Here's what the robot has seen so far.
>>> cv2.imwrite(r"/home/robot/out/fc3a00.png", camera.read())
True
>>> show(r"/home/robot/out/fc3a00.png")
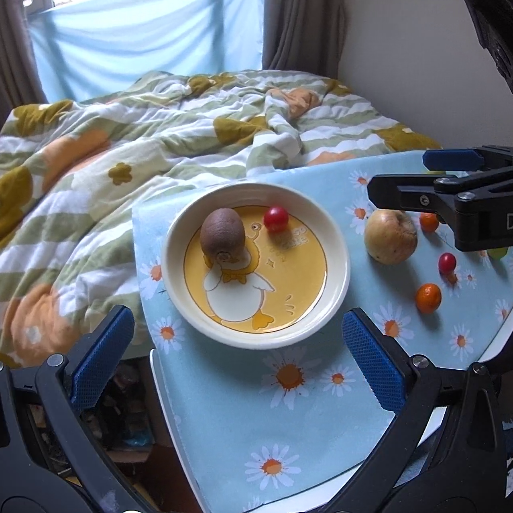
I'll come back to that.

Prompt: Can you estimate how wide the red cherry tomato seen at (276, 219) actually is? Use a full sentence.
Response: The red cherry tomato seen at (276, 219) measures 2.9cm across.

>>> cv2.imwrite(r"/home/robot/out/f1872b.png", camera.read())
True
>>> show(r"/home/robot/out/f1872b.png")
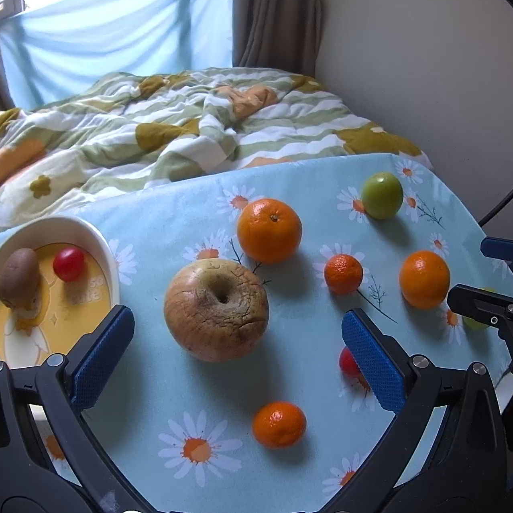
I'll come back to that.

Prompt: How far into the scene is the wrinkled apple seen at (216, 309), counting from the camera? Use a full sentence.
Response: As far as I can tell, the wrinkled apple seen at (216, 309) is 14.1cm from the camera.

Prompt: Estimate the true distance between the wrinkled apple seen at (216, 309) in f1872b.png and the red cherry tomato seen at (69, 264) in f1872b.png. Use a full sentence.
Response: As the crow flies, the wrinkled apple seen at (216, 309) in f1872b.png to the red cherry tomato seen at (69, 264) in f1872b.png is 14.9cm.

